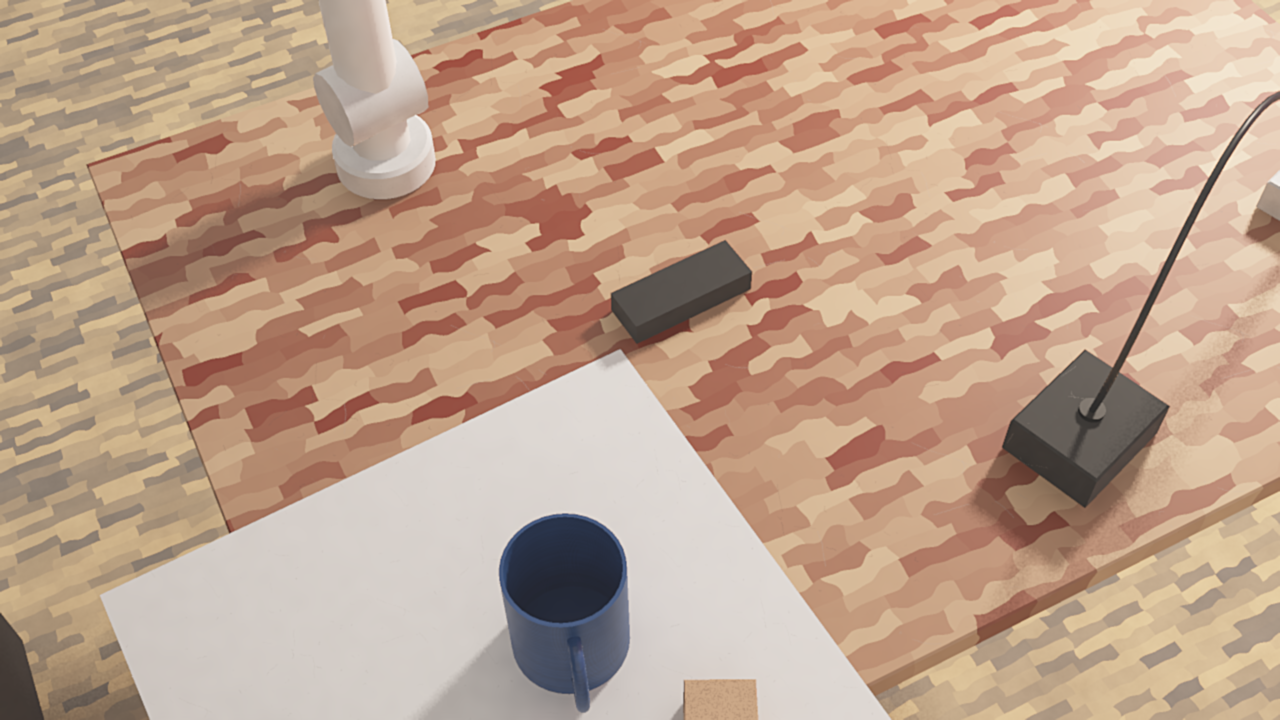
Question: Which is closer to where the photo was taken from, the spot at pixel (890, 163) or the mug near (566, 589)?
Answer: The mug near (566, 589)

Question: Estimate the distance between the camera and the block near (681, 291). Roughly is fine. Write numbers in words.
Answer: One hundred twenty-eight centimetres

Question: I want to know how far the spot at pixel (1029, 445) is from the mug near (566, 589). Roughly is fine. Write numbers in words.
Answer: Thirty-nine centimetres

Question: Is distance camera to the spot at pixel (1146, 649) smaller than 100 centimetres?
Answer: No

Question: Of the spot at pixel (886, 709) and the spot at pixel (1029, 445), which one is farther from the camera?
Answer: The spot at pixel (886, 709)

